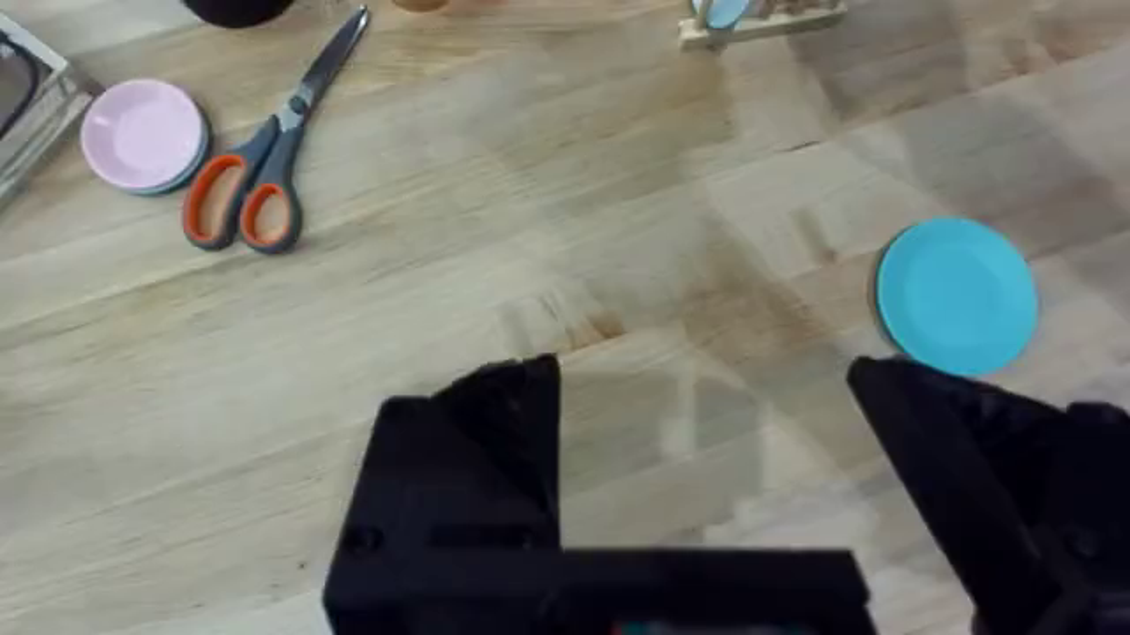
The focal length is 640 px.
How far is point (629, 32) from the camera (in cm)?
48.7
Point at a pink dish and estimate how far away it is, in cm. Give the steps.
Position in the image: (143, 134)
Edge pixels: (97, 98), (192, 174)
Size in pixels = √((192 − 97)² + (174 − 98)²) = 122 px
Physical size ≈ 8.5 cm
Distance from the camera = focal length × physical size ÷ size in pixels = 640 × 8.5 ÷ 122 = 44.6 cm
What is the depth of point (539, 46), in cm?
48.2
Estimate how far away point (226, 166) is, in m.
0.448
